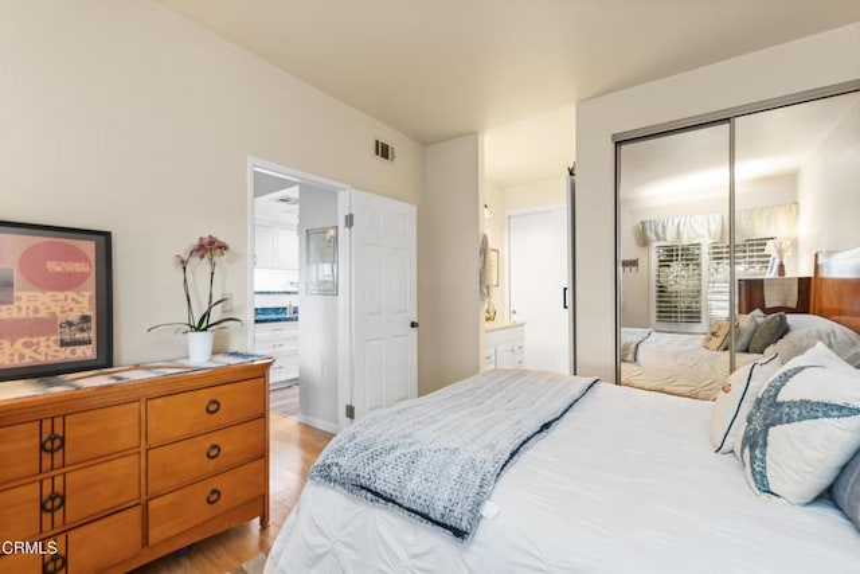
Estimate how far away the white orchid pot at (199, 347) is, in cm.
197.4
